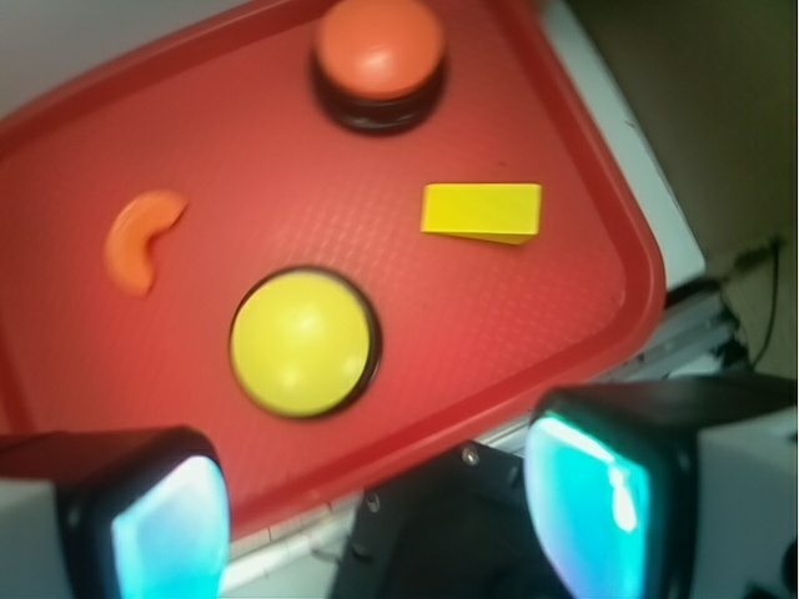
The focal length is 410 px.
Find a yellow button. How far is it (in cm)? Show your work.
Pixel: (303, 343)
Edge pixels: (305, 267), (305, 418)
Size in pixels = 418 - 267 = 151 px
Actual size ≈ 8.1 cm
Depth = focal length * actual size / size in pixels = 410 * 8.1 / 151 = 22.0 cm
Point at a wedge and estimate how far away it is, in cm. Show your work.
Pixel: (485, 211)
Edge pixels: (421, 214), (539, 214)
Size in pixels = 539 - 421 = 118 px
Actual size ≈ 6.9 cm
Depth = focal length * actual size / size in pixels = 410 * 6.9 / 118 = 24.0 cm
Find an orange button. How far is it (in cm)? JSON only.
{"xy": [378, 55], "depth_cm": 22.8}
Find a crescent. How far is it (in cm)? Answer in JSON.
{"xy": [140, 237], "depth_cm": 24.2}
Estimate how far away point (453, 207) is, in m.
0.247
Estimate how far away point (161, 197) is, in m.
0.243
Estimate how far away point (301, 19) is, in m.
0.266
